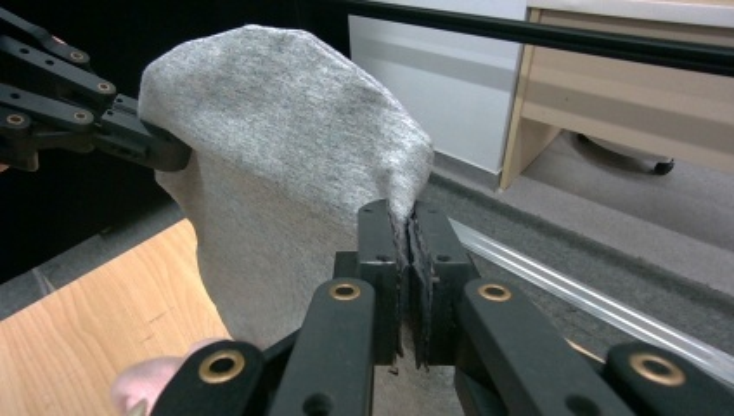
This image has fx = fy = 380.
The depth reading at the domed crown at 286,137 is 0.14 m.
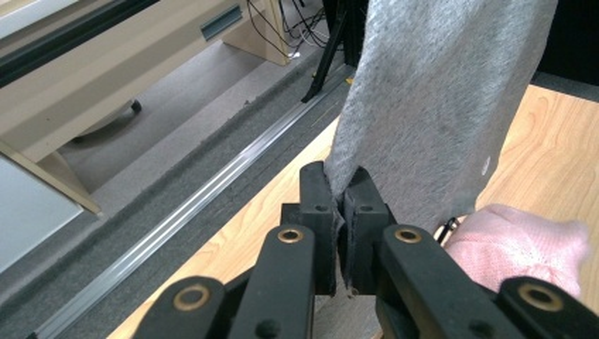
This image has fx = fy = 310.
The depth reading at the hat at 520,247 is 0.16 m.
